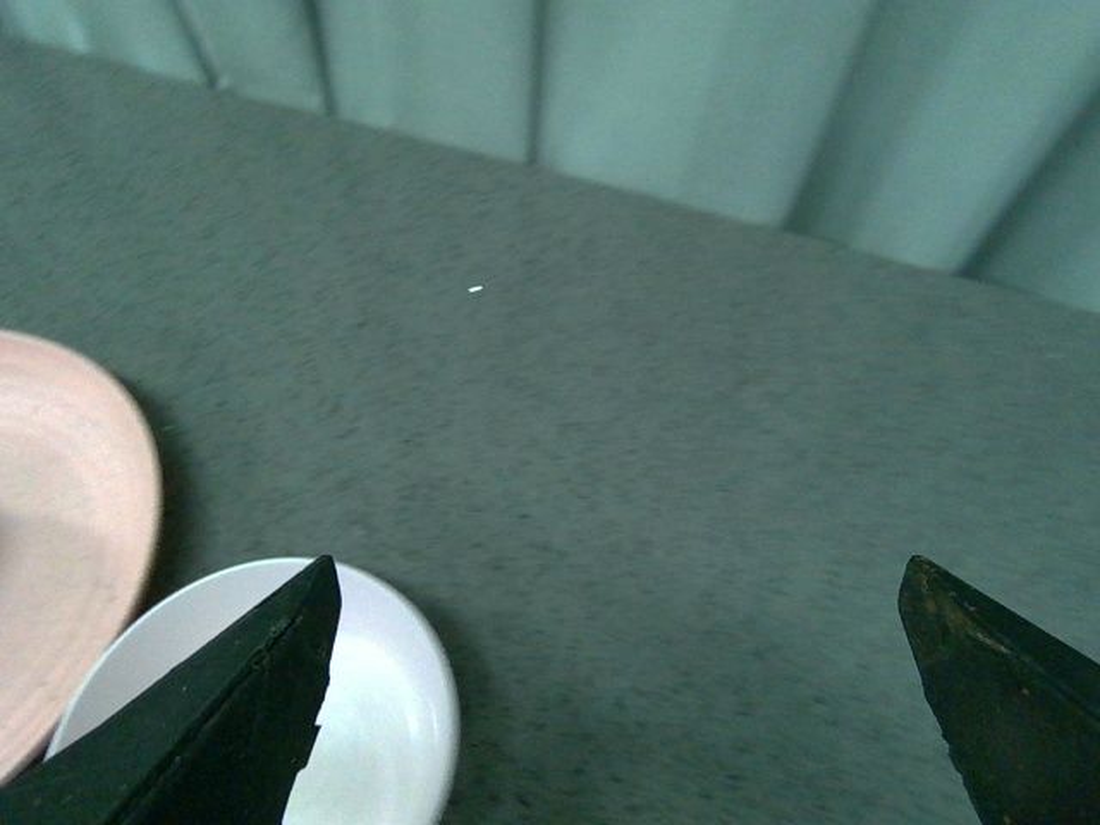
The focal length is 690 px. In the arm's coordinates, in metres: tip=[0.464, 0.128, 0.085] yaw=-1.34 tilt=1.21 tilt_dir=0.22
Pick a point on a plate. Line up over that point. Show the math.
Plate: at (384, 757)
Spot straight below the gripper: (552, 807)
Gap right in the image ≈ -0.060 m
Gap up in the image ≈ 0.014 m
Image right, in the arm's axes = (cos(yaw), sin(yaw)) = (cos(-1.34), sin(-1.34)) = (0.229, -0.973)
Image up, in the arm's axes = (-sin(yaw), cos(yaw)) = (0.973, 0.229)
Move = gap right * image right + gap up * image up = -0.060 * (0.229, -0.973) + 0.014 * (0.973, 0.229) = (0.000, 0.062) m
Goal = tip + move = (0.464, 0.128) + (0.000, 0.062) = (0.464, 0.190) m
Length of the move = sqrt(0.000^2 + 0.062^2) = 0.062 m
Already lined up (within 0.02 m)? 0.062 >= 0.02, so no
